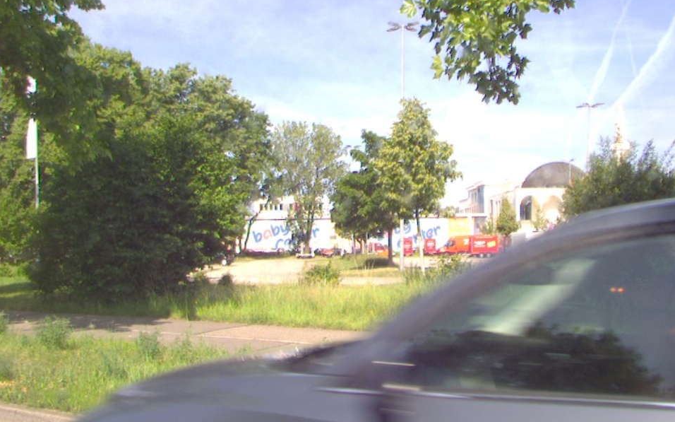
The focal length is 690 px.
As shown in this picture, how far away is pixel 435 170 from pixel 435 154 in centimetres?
64

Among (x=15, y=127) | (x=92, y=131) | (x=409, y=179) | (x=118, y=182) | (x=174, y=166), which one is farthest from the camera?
(x=15, y=127)

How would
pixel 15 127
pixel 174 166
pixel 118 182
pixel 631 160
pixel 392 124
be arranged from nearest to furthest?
pixel 631 160, pixel 118 182, pixel 174 166, pixel 392 124, pixel 15 127

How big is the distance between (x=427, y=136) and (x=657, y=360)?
819 inches

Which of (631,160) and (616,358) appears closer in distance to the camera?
(616,358)

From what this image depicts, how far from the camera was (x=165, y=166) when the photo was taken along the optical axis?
19.0 metres

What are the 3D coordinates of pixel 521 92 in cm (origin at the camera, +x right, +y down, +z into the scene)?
(181, -111, 684)

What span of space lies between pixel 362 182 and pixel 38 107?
989 inches

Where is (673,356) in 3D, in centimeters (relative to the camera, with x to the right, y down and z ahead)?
(143, 60, 290)

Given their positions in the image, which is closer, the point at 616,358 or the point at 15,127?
the point at 616,358

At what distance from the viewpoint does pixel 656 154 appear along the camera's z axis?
13.4 metres

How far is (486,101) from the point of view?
7.14 meters

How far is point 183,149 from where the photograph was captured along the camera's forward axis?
19.8 metres

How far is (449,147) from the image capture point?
23907 mm

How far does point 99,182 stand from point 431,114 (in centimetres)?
1130

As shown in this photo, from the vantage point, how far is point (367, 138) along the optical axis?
4014cm

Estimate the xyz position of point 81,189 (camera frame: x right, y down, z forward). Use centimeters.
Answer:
(-671, -54, 1839)

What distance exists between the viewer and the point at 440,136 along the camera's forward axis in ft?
77.1

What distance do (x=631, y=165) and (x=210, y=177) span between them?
11.3 metres

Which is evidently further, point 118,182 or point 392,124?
point 392,124

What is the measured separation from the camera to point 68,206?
1965 centimetres

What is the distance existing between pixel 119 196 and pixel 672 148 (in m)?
13.2

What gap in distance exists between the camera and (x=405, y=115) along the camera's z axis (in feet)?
79.2
